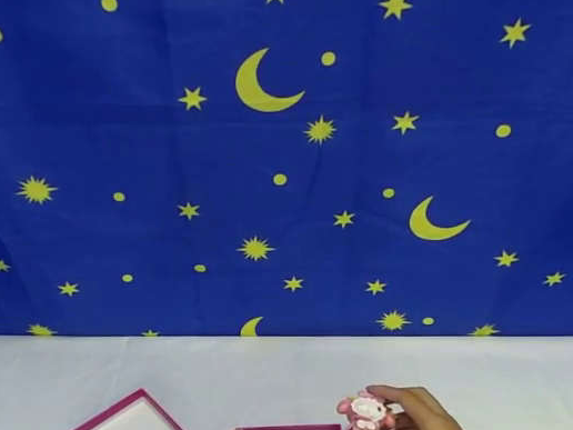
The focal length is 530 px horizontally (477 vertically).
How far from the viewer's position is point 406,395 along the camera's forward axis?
0.516 meters

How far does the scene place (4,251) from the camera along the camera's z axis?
2.041 ft

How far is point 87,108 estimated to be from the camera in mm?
534

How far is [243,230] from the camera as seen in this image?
0.653m

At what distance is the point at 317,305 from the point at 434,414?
10.08 inches

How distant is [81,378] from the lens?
0.678m

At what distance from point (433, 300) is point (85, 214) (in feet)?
1.531

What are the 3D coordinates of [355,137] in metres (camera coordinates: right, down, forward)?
(0.074, -0.092, 0.582)

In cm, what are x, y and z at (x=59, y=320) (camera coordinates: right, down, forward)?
(-32.4, 16.7, 71.8)

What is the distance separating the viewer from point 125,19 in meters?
0.485

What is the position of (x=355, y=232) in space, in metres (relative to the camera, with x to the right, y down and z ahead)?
(0.084, 0.025, 0.656)

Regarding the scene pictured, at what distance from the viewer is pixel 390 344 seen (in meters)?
0.733

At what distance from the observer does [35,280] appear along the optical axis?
65.9cm

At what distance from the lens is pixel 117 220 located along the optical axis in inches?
24.58

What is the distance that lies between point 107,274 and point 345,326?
0.339 m
